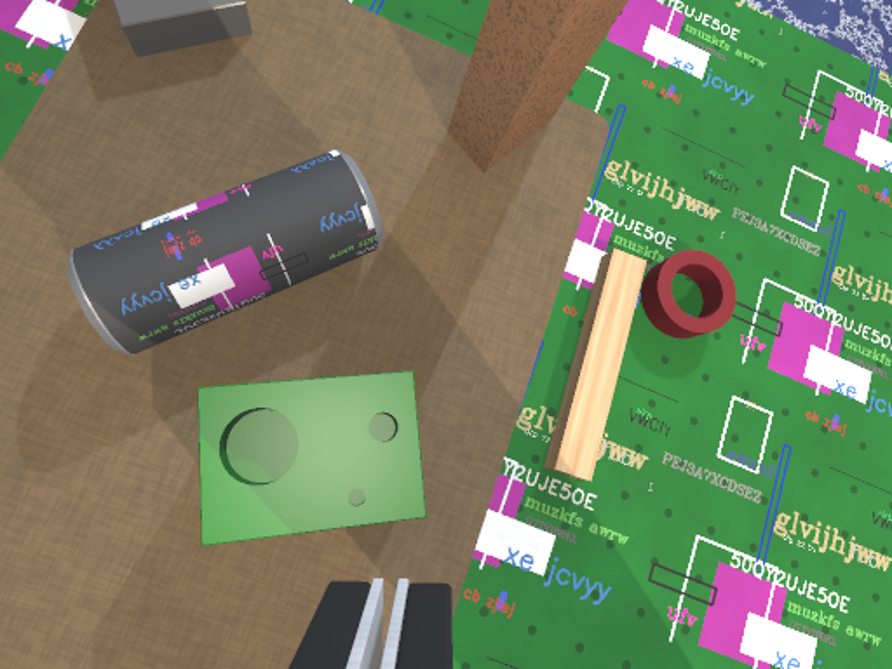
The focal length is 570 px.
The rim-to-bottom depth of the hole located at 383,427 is 13 millimetres.
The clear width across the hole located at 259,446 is 29 millimetres.
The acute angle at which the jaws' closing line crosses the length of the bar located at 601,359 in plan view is 73 deg.
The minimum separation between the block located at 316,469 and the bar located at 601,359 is 77 millimetres.
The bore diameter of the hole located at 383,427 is 12 millimetres.
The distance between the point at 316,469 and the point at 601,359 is 169 millimetres.
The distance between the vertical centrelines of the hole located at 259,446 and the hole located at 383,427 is 47 millimetres.
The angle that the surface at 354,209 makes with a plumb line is 61 deg.
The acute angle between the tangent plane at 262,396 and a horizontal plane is 0 deg.
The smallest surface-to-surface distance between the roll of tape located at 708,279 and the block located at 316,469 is 154 millimetres.
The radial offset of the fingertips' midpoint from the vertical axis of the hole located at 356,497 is 12 millimetres.
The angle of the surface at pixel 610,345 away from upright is 90 deg.
